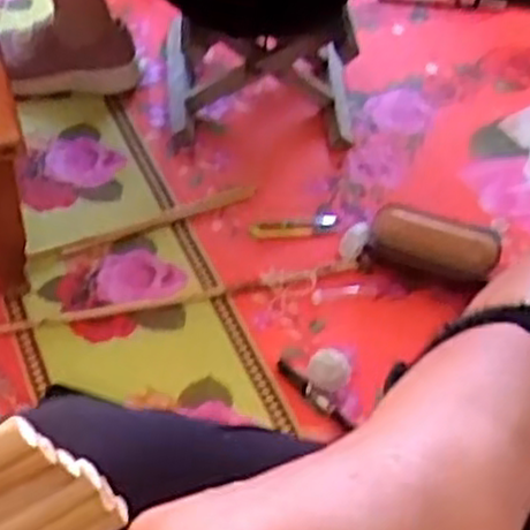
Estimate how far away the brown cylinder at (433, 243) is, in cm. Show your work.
Edges: (368, 228), (499, 264)
Physical size across the line of sight ~ 16.5 cm
Size in the image = sqrt((499 - 368)**2 + (264 - 228)**2) = 136 px
Focal length ~ 870 px
Distance from the camera = focal length * physical size / size in the image = 870 * 16.5 / 136 = 105.6 cm
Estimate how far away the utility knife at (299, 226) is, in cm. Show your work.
Edges: (250, 233), (339, 222)
Physical size across the line of sight ~ 11.5 cm
Size in the image = sqrt((339 - 250)**2 + (233 - 222)**2) = 90 px
Distance from the camera = focal length * physical size / size in the image = 870 * 11.5 / 90 = 111.2 cm
